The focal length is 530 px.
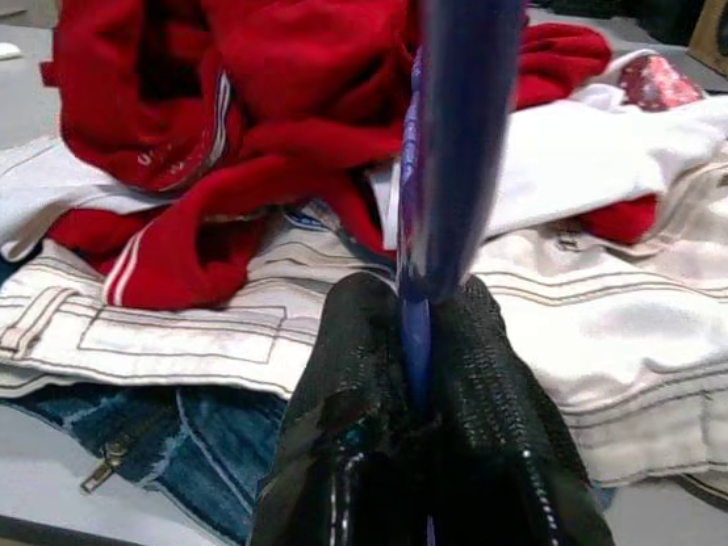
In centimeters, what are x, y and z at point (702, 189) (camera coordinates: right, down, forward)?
(14.1, -3.5, 21.7)

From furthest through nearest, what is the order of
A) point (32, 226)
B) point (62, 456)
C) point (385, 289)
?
point (32, 226) > point (62, 456) > point (385, 289)

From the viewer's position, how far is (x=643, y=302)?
179 mm

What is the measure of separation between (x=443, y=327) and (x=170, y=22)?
0.225 metres

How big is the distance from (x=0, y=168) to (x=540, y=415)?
0.333 meters

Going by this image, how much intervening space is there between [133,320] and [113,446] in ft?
0.156

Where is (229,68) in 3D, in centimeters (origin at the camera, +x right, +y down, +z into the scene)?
(-5.6, -8.5, 21.8)

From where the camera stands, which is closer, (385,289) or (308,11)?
(385,289)

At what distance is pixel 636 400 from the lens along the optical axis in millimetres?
166

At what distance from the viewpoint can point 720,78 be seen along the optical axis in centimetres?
77.5

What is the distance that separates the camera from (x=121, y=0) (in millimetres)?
211

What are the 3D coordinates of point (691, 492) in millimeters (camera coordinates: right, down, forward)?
(120, 81, 194)

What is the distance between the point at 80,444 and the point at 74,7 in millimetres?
175

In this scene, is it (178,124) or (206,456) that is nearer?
(206,456)

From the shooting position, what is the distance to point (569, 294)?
18.1cm

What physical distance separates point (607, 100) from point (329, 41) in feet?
0.478

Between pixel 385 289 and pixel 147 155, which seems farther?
pixel 147 155

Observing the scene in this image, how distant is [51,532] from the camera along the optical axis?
0.603ft

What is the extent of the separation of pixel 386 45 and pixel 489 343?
169 mm

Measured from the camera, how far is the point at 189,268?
8.34 inches

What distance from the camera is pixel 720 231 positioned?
0.212 meters

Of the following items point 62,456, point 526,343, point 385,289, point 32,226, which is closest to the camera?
point 385,289

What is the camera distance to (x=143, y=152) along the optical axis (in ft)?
0.745
